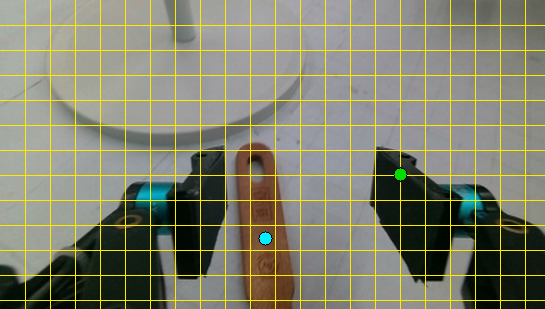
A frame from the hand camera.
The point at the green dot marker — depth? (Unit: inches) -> 3.5
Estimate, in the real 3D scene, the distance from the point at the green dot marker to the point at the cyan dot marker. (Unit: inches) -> 3.4
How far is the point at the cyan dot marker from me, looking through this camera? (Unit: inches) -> 5.9
